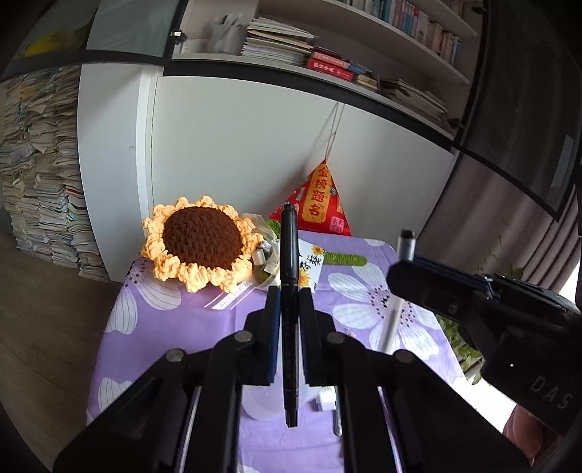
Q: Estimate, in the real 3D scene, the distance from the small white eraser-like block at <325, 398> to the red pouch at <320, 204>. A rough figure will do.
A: 44 centimetres or so.
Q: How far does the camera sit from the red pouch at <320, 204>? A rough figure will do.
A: Roughly 56 centimetres.
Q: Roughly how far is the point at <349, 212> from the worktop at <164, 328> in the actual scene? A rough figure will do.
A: 66 centimetres
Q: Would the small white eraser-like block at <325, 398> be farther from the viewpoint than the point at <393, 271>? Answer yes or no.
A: Yes.
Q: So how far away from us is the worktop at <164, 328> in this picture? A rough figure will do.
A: 25 centimetres from the camera.
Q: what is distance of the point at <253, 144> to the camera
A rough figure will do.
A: 57 centimetres or so.
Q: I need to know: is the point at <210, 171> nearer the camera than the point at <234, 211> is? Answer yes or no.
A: No.
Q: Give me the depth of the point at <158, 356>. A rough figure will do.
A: Somewhere near 21 centimetres.
